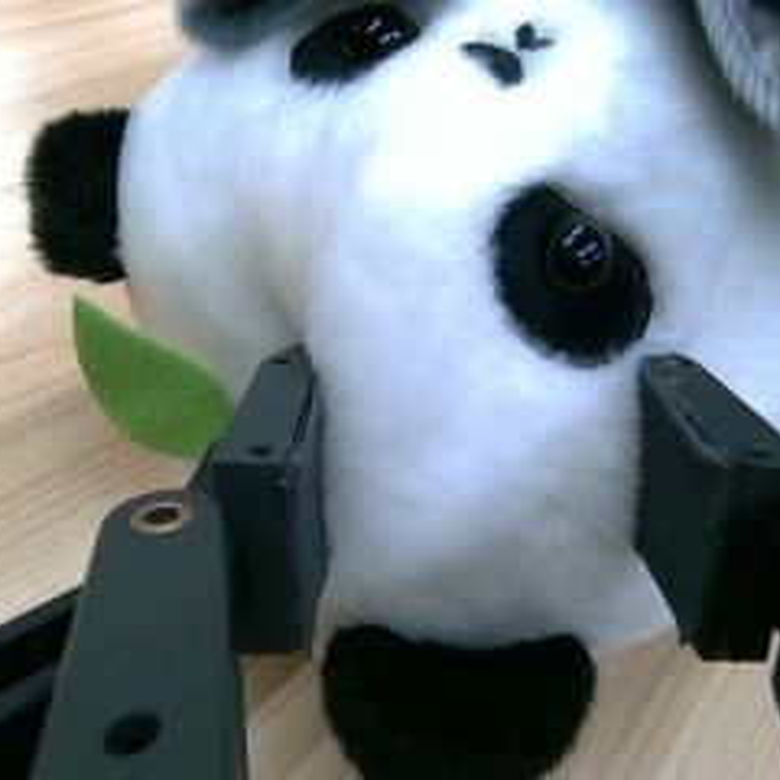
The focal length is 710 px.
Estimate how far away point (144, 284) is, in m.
0.12
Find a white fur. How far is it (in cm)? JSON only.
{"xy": [313, 196], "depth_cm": 10.4}
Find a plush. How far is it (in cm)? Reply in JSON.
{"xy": [495, 196], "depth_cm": 9.7}
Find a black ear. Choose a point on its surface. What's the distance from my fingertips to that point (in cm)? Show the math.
Where the fingertips would meet: at (466, 402), depth ≈ 11.2 cm
Black ear: at (446, 713), depth ≈ 9.8 cm
Ahead = object depth - fingertip depth = 9.8 - 11.2 = -1.4 cm
Right of the fingertips ≈ -0.4 cm
Down from the fingertips ≈ 4.3 cm
Distance = √(ahead² + right² + down²) = √((-1.4)² + (-0.4)² + 4.3²) = 4.5 cm
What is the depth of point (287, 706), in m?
0.13
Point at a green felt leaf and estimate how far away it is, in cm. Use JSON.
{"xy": [160, 398], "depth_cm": 12.4}
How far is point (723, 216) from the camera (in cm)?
10.0
